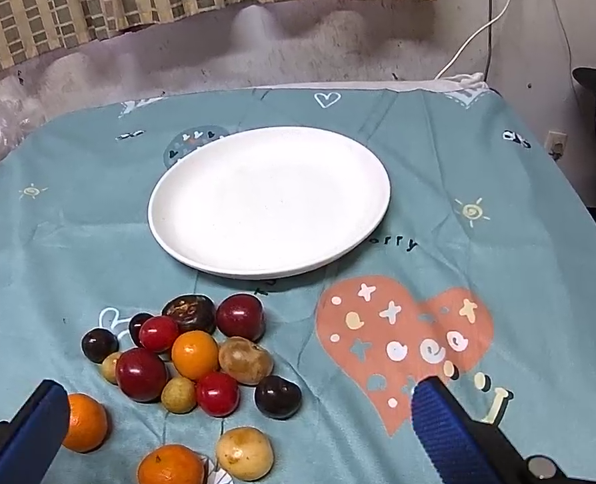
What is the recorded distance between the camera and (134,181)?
1.669ft

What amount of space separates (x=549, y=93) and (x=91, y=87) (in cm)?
146.2

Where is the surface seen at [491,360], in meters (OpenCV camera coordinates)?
(0.154, 0.089, 0.287)

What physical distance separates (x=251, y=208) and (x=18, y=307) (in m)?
0.283

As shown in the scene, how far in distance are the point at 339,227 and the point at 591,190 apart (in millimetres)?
1424

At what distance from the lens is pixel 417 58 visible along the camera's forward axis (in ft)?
3.509

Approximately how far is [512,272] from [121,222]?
1.392 ft

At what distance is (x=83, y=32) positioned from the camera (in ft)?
2.911

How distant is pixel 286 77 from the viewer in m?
1.136

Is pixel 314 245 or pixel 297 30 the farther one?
pixel 297 30

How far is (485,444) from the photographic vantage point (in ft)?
0.255

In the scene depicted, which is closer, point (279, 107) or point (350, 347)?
point (350, 347)

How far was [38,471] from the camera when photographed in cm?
7.5

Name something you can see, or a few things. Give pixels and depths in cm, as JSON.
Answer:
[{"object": "lone orange", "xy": [84, 421], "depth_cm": 24.9}, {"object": "empty white plate", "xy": [269, 199], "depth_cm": 45.6}, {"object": "yellow fruit", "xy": [244, 453], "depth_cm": 23.0}]

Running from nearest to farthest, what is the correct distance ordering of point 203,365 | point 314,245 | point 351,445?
1. point 351,445
2. point 203,365
3. point 314,245

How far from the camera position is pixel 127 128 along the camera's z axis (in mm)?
634

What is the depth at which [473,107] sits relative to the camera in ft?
1.834

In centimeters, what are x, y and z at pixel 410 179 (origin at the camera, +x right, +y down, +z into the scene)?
(12.8, -7.1, 45.0)
